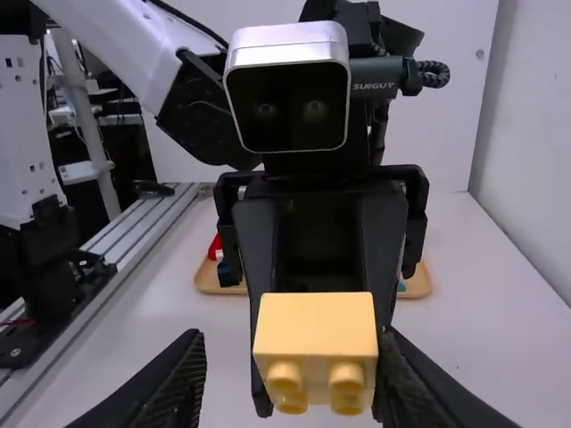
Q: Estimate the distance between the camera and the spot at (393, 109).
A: 77.8 cm
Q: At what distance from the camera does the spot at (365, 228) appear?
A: 13.8 cm
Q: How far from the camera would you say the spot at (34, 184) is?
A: 37.3 cm
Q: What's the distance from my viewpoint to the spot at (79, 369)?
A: 43.6 cm
